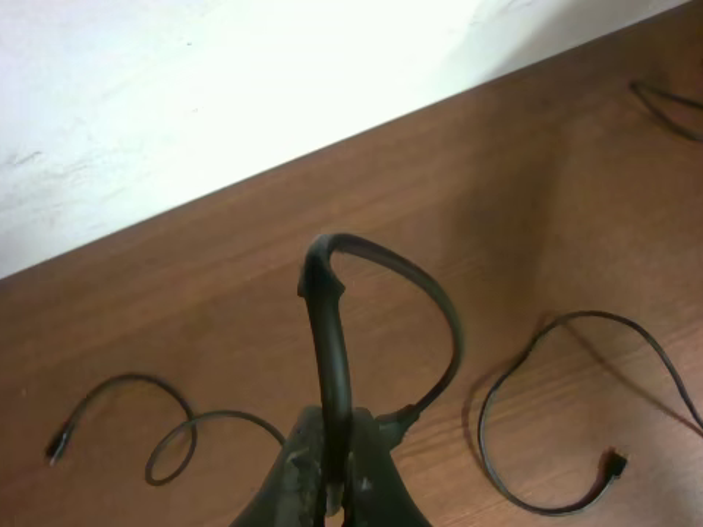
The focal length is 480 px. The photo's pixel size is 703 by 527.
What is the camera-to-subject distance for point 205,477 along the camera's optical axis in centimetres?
51.3

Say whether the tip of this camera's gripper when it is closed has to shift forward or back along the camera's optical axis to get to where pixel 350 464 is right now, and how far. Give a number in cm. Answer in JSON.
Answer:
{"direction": "back", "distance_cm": 2.5}

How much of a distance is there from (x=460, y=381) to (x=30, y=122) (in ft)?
1.706

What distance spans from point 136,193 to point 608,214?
23.51 inches

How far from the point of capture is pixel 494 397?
51.8 centimetres

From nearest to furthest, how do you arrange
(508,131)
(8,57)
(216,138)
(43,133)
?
1. (8,57)
2. (43,133)
3. (216,138)
4. (508,131)

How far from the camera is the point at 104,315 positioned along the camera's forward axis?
1.981ft

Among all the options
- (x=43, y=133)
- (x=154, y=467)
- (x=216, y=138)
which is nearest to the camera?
(x=43, y=133)

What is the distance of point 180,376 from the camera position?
561 millimetres

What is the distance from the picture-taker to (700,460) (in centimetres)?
47.5

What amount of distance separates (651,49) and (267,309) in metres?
0.665

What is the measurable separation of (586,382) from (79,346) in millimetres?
602

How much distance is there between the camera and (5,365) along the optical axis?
58.9cm

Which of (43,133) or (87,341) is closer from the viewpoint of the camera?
(43,133)

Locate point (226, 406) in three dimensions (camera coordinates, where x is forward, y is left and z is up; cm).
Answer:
(54.3, 14.4, -16.4)

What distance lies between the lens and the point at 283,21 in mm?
480

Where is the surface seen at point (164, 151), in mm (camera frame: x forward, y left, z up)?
(565, 224, 134)

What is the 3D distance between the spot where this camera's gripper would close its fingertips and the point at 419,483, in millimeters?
447

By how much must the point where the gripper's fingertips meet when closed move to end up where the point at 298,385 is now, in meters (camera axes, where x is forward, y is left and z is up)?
(0.449, 0.059, -0.106)

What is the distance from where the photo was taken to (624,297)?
54.9 cm

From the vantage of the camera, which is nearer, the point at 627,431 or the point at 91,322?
the point at 627,431

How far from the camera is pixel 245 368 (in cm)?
55.9

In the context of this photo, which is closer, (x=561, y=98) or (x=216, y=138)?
(x=216, y=138)

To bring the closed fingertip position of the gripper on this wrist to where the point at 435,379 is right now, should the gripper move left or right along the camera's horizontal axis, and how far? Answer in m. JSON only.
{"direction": "right", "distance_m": 0.096}

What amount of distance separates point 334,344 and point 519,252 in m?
0.539

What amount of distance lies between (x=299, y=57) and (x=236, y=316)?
1.024 ft

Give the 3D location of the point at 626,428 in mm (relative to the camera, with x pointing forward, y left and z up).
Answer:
(493, -285, -171)
